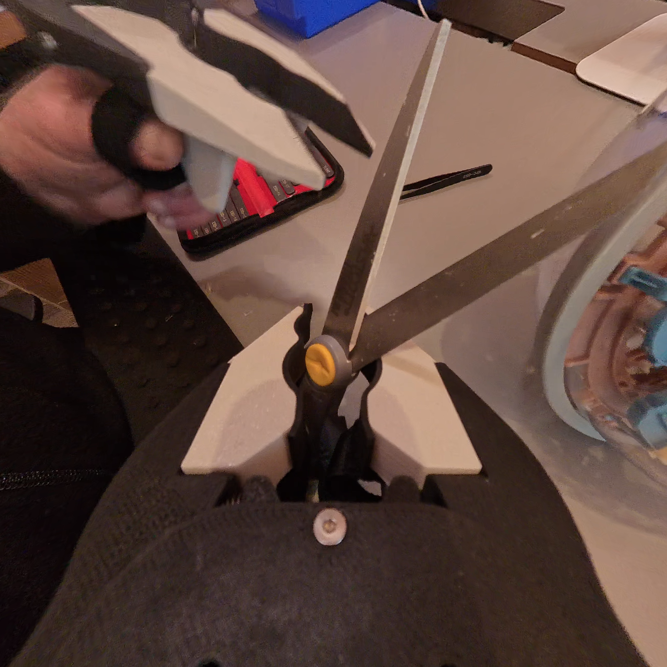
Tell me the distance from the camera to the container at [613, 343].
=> About 11.1 cm
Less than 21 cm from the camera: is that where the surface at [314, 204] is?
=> No
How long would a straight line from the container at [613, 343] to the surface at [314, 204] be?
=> About 26.4 cm
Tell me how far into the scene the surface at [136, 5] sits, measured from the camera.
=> About 11.7 cm
